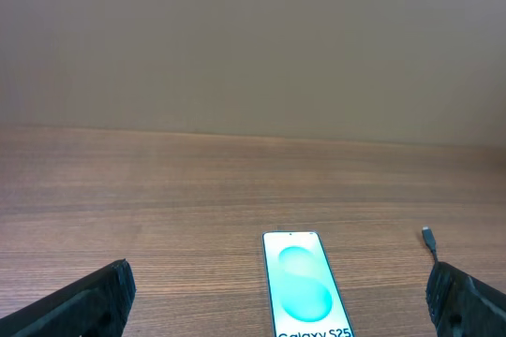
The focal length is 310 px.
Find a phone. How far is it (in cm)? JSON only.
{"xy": [306, 303], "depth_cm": 28.8}
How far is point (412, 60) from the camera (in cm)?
60.3
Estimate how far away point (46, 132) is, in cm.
53.1
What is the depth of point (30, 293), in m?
0.27
